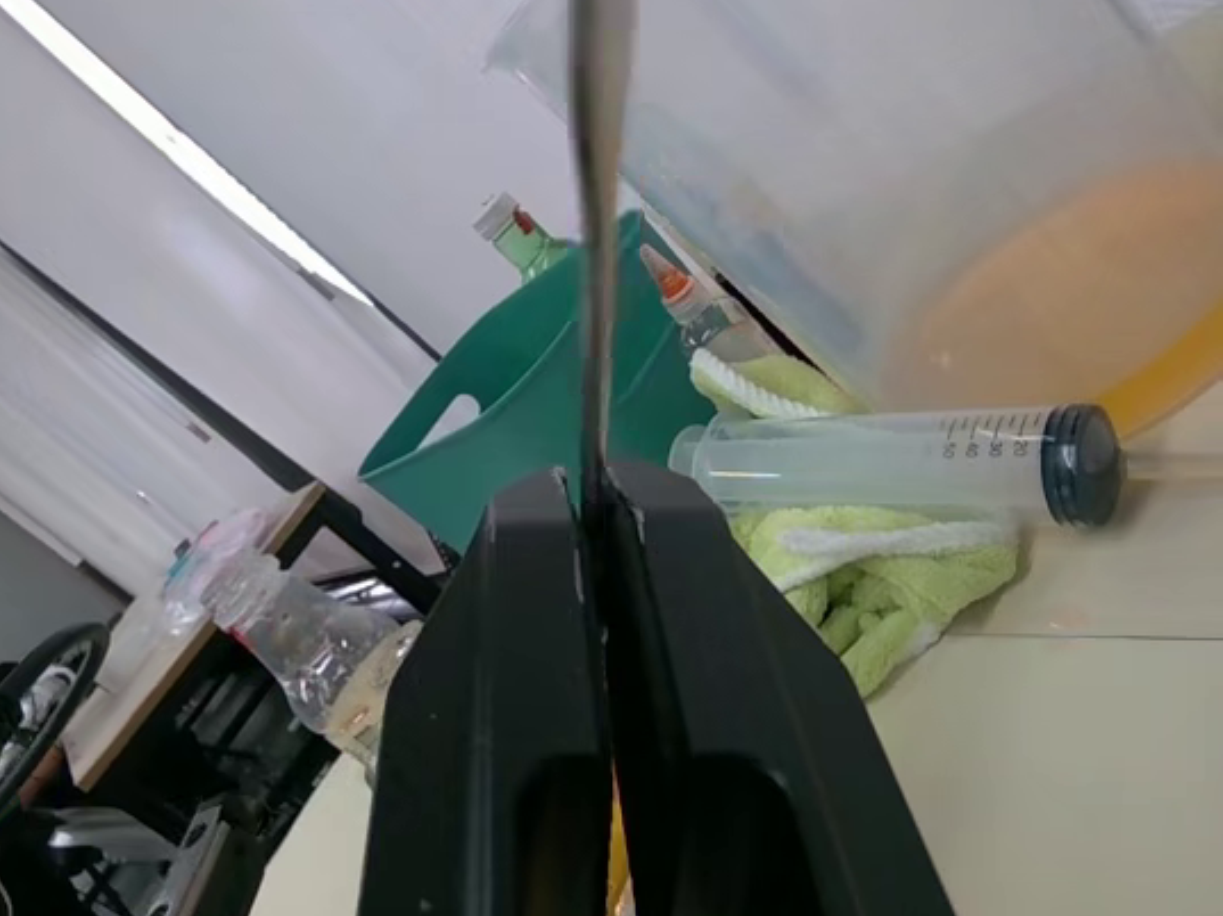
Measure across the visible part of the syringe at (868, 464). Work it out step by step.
Real size ~ 17.3 cm
Edges: (672, 464), (1126, 464)
Apparent size = 1126 - 672 = 454 px
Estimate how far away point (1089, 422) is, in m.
0.295
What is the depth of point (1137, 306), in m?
0.306
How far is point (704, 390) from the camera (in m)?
0.439
